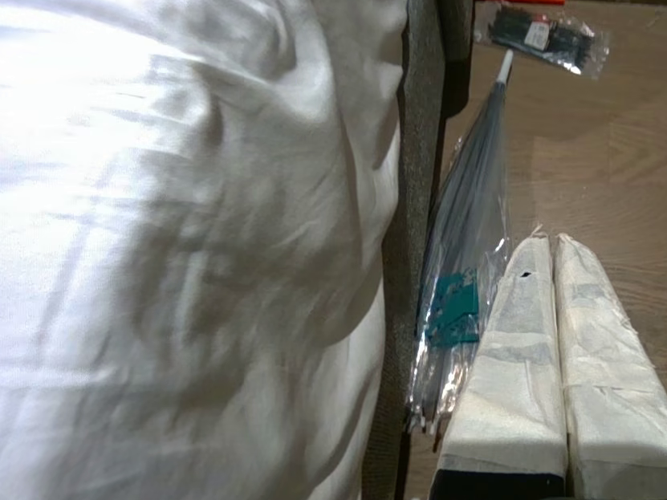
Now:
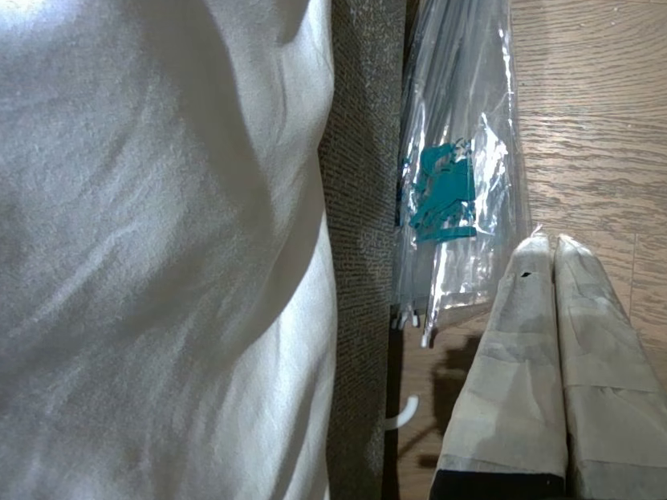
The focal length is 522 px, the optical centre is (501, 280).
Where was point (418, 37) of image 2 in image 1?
[438, 202]
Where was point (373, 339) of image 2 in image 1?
[394, 411]
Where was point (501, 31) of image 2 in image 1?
[499, 199]
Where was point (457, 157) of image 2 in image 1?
[465, 283]
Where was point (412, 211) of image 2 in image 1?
[427, 326]
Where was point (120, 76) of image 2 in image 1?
[330, 148]
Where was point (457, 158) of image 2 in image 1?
[465, 283]
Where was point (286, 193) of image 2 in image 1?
[369, 248]
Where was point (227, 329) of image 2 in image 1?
[329, 317]
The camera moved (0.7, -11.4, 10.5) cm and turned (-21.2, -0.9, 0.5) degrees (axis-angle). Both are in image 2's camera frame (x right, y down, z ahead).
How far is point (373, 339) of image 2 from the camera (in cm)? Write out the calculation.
Match in image 1: (394, 411)
Lens distortion: small
Corrected for the turn = (394, 411) rotated by (21.2, 0.9, -0.5) degrees = (405, 216)
Disparity in y = 216 − 339 = -123 px
Pixels from centre = 216 − 280 = -64 px
Depth = (focal length × move down − pixels from centre × move ahead) ÷ disparity = (522 × (-11.4) − (-64) × 10.5) ÷ (-123) = (-5950.8 − (-672)) ÷ (-123) = -5278.8 ÷ (-123) = 42.9 cm
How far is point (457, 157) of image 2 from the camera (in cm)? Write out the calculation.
Match in image 1: (465, 283)
Lens distortion: small
Corrected for the turn = (465, 283) rotated by (21.2, 0.9, -0.5) degrees = (470, 81)
Disparity in y = 81 − 157 = -76 px
Pixels from centre = 81 − 280 = -199 px
Depth = (focal length × move down − pixels from centre × move ahead) ÷ disparity = (522 × (-11.4) − (-199) × 10.5) ÷ (-76) = (-5950.8 − (-2089.5)) ÷ (-76) = -3861.3 ÷ (-76) = 50.8 cm
